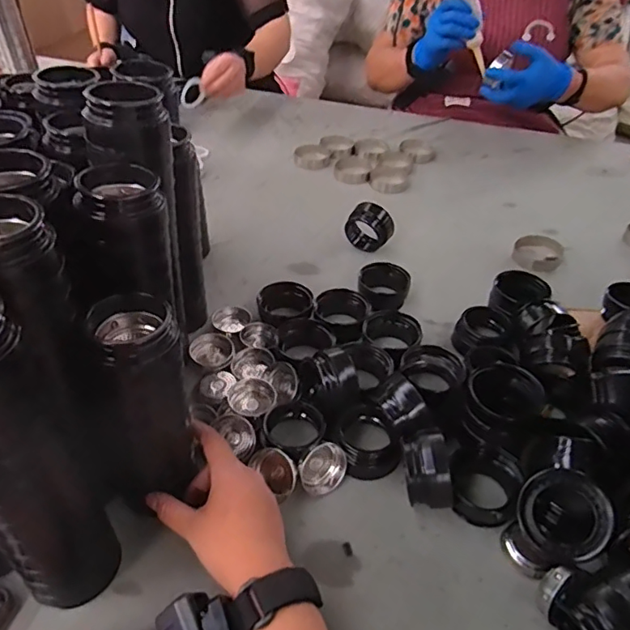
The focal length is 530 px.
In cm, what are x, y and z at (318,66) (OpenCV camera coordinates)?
(1.7, -115.4, 245.2)

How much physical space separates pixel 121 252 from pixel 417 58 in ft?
2.817

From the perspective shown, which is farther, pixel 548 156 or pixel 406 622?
pixel 548 156

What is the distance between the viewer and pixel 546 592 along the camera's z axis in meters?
0.368

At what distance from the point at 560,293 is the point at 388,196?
32.4cm

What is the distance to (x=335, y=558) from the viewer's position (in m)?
0.417

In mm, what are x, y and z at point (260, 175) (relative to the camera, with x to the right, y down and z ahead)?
(-95, -242, 915)

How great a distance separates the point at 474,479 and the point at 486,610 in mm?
116

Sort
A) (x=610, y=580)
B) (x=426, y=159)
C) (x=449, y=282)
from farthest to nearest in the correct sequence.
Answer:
(x=426, y=159) → (x=449, y=282) → (x=610, y=580)

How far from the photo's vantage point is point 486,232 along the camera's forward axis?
31.45 inches

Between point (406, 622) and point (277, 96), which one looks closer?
point (406, 622)

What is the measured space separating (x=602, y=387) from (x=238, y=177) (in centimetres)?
64.8

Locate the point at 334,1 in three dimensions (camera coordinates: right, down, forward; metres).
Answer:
(0.085, -1.393, 2.342)

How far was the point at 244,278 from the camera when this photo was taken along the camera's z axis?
691mm

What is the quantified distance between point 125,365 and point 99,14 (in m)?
1.253

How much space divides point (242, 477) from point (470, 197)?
660 millimetres

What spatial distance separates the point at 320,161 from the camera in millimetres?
938

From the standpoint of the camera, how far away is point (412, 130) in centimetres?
106.6

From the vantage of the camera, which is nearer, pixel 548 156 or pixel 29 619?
pixel 29 619

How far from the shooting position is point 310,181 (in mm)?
899

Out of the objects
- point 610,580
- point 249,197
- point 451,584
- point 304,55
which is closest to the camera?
point 610,580

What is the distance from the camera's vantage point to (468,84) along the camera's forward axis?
3.665ft

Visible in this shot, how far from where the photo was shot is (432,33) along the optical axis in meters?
0.970
